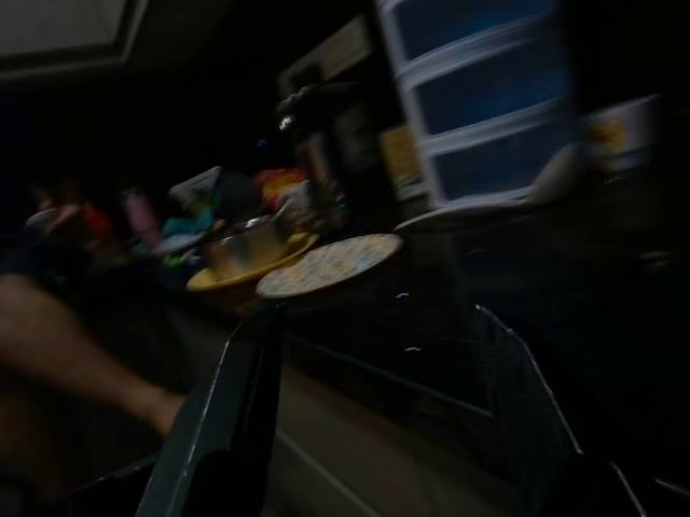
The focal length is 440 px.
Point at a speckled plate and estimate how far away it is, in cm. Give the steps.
Location: (329, 267)
Edge pixels: (257, 293), (399, 238)
Size in pixels = sqrt((399 - 257)^2 + (293 - 238)^2) = 152 px
Real size ≈ 18.6 cm
Distance = focal length * real size / size in pixels = 440 * 18.6 / 152 = 53.8 cm
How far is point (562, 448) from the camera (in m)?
0.07
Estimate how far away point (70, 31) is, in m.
1.06
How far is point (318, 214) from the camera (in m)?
0.83
